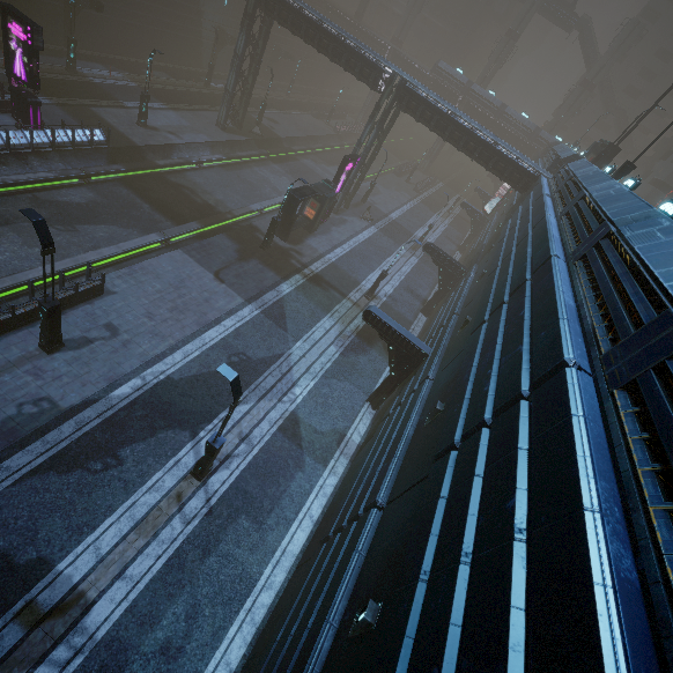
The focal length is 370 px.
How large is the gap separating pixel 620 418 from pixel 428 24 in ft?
301

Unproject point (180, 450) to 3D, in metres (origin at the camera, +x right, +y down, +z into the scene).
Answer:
(-5.88, 4.30, 14.11)

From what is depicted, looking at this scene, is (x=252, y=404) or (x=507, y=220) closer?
(x=252, y=404)

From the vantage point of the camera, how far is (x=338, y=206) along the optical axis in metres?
34.2

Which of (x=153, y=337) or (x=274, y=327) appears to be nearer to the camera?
(x=153, y=337)

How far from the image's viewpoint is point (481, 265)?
23.7 meters

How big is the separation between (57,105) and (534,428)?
34.8m

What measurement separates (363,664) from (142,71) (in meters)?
48.2

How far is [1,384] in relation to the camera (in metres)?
12.8

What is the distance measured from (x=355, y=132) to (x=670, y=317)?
63835 mm

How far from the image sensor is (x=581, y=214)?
13345 mm

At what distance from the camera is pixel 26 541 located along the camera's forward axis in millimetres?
10558

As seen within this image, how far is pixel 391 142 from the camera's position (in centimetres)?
7222

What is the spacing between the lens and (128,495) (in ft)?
40.7

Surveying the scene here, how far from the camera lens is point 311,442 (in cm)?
1698

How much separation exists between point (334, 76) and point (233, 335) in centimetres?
7378

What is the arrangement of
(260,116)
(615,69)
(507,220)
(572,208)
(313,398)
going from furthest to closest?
(615,69) → (260,116) → (507,220) → (313,398) → (572,208)

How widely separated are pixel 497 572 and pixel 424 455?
5275 millimetres

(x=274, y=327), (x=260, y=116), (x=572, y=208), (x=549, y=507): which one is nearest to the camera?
(x=549, y=507)

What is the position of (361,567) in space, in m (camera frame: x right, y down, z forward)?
(0.55, 5.12, 8.31)

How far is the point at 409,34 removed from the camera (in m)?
73.5

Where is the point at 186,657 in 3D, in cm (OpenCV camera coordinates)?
(-417, 894, 1051)

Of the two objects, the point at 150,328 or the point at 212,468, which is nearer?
the point at 212,468
